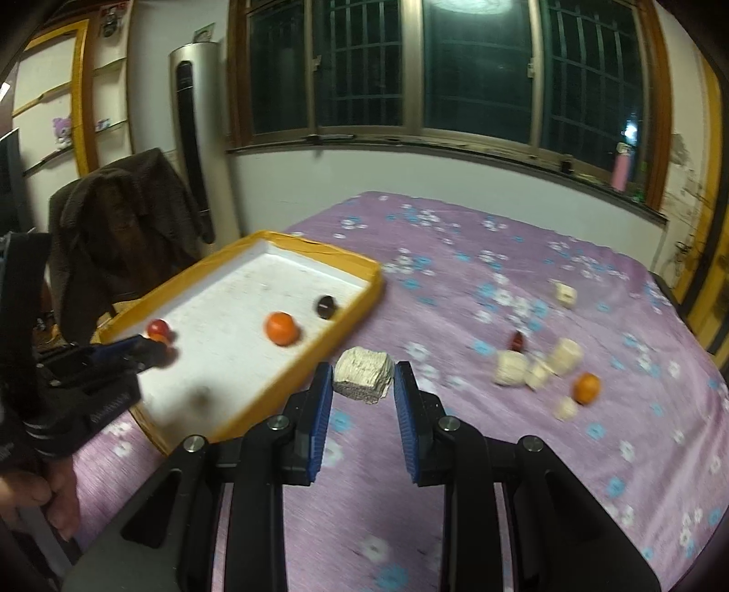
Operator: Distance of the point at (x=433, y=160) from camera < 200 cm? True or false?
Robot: true
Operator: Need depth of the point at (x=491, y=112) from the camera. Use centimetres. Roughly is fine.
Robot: 101 cm
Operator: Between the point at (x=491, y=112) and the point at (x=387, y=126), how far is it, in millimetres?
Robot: 556 mm
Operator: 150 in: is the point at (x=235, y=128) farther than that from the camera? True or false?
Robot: false
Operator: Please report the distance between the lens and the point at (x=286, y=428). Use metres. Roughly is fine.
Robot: 0.08 m
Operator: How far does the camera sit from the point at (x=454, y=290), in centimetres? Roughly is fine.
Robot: 36 cm
